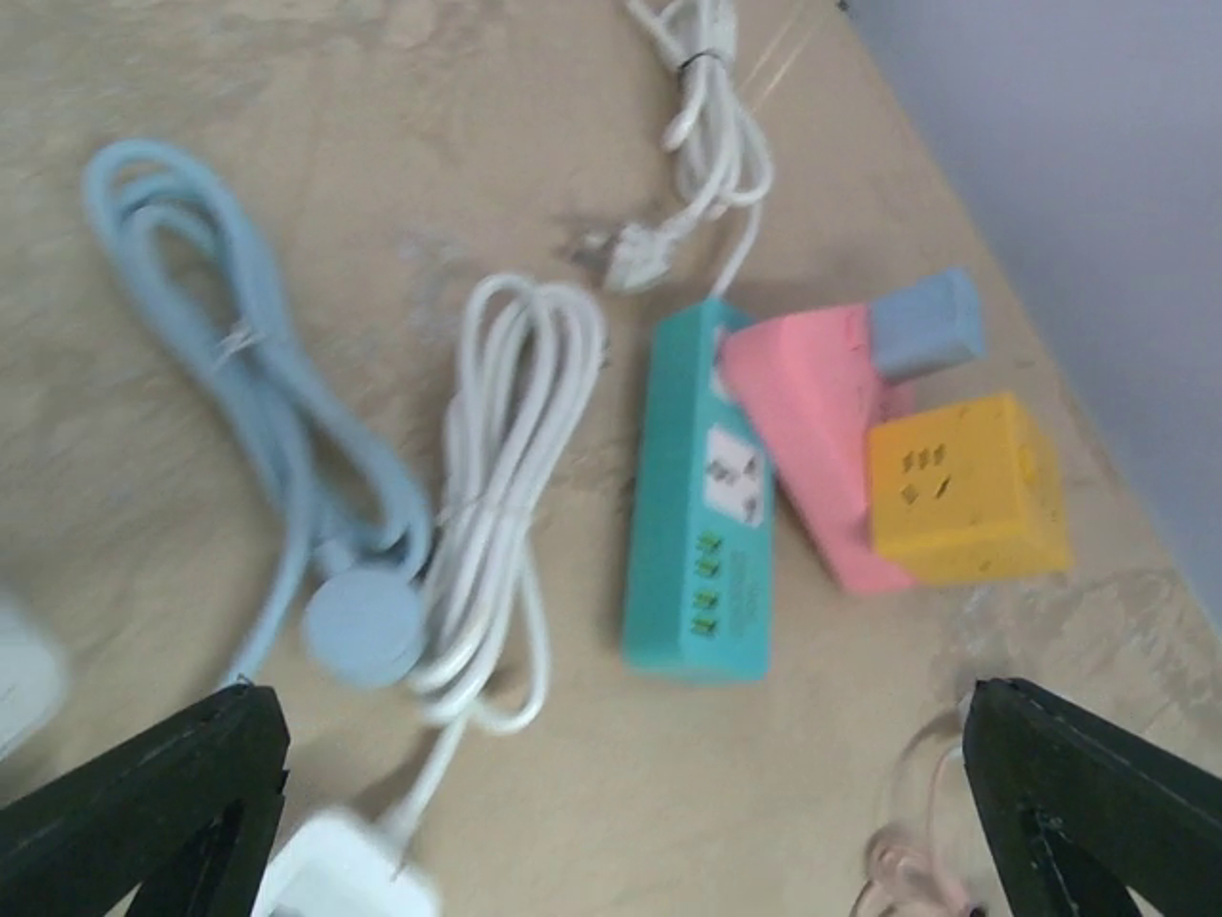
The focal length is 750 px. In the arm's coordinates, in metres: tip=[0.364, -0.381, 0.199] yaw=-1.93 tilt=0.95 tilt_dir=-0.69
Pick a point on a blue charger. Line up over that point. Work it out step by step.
Blue charger: at (697, 610)
Spot straight below the gripper: (400, 774)
Error right in the picture ≈ 0.092 m
Error up in the picture ≈ 0.054 m
Picture right, in the arm's axes = (cos(yaw), sin(yaw)) = (cos(-1.93), sin(-1.93)) = (-0.352, -0.936)
Picture up, in the arm's axes = (-sin(yaw), cos(yaw)) = (0.936, -0.352)
Move = error right * picture right + error up * picture up = 0.092 * (-0.352, -0.936) + 0.054 * (0.936, -0.352) = (0.018, -0.105) m
Target = tip + move = (0.364, -0.381) + (0.018, -0.105) = (0.382, -0.486) m
Distance to move = sqrt(0.018^2 + (-0.105)^2) = 0.107 m
Lined up already (within 0.02 m)? 0.107 >= 0.02, so no
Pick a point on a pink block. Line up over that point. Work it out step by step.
Pink block: at (799, 373)
Spot straight below the gripper: (400, 774)
Error right in the picture ≈ 0.129 m
Error up in the picture ≈ 0.146 m
Picture right, in the arm's axes = (cos(yaw), sin(yaw)) = (cos(-1.93), sin(-1.93)) = (-0.352, -0.936)
Picture up, in the arm's axes = (-sin(yaw), cos(yaw)) = (0.936, -0.352)
Move = error right * picture right + error up * picture up = 0.129 * (-0.352, -0.936) + 0.146 * (0.936, -0.352) = (0.091, -0.172) m
Target = tip + move = (0.364, -0.381) + (0.091, -0.172) = (0.455, -0.553) m
Distance to move = sqrt(0.091^2 + (-0.172)^2) = 0.195 m
Lined up already (within 0.02 m)? 0.195 >= 0.02, so no
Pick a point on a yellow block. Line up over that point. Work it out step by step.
Yellow block: at (965, 478)
Spot straight below the gripper: (400, 774)
Error right in the picture ≈ 0.188 m
Error up in the picture ≈ 0.103 m
Picture right, in the arm's axes = (cos(yaw), sin(yaw)) = (cos(-1.93), sin(-1.93)) = (-0.352, -0.936)
Picture up, in the arm's axes = (-sin(yaw), cos(yaw)) = (0.936, -0.352)
Move = error right * picture right + error up * picture up = 0.188 * (-0.352, -0.936) + 0.103 * (0.936, -0.352) = (0.030, -0.212) m
Target = tip + move = (0.364, -0.381) + (0.030, -0.212) = (0.394, -0.593) m
Distance to move = sqrt(0.030^2 + (-0.212)^2) = 0.214 m
Lined up already (within 0.02 m)? 0.214 >= 0.02, so no
